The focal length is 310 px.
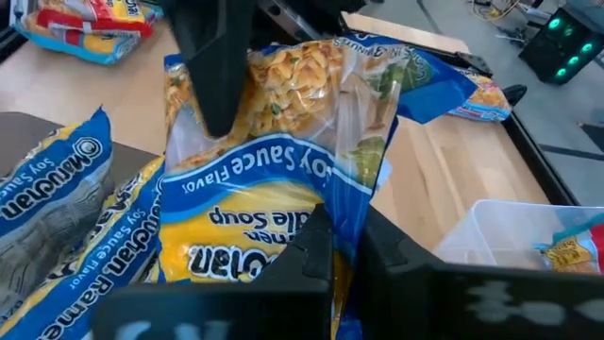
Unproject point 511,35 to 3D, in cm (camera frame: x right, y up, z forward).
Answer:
(228.9, 146.4, 331.1)

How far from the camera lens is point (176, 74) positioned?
0.398 ft

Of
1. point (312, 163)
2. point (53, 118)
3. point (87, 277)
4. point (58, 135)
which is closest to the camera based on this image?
point (312, 163)

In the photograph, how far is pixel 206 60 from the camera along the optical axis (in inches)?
4.48

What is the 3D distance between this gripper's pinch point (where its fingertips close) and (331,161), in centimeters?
2.3

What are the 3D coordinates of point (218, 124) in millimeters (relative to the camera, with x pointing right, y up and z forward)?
(-30, 17, 112)

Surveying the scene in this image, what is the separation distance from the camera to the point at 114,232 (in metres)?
0.165

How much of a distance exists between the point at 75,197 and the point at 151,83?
0.251 meters

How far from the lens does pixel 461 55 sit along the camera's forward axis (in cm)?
59.7

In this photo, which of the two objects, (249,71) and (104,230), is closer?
(249,71)

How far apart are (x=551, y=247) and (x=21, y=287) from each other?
45.3 cm

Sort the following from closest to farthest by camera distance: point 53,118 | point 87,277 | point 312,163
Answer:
point 312,163, point 87,277, point 53,118

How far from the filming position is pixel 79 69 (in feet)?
1.237

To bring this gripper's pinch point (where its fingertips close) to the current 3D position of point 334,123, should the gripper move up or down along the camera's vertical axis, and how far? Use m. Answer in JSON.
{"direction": "up", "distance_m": 0.034}

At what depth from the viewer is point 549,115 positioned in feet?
7.892

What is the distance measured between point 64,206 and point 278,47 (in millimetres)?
157

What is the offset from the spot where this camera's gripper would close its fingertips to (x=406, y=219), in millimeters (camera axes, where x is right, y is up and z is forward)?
(108, -38, 236)

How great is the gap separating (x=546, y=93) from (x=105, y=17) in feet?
10.953

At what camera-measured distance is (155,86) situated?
389 millimetres

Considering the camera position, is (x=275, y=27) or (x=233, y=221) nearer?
(x=233, y=221)

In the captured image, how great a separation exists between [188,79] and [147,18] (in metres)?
0.389

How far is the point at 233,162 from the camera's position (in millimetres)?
111

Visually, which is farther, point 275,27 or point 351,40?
point 275,27

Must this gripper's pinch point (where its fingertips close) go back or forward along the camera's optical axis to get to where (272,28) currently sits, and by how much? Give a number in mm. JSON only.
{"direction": "forward", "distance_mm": 61}

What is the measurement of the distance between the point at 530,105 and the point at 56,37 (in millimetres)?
3013

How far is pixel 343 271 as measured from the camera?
0.087 m

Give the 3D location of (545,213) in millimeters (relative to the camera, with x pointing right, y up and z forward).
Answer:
(251, -46, 313)
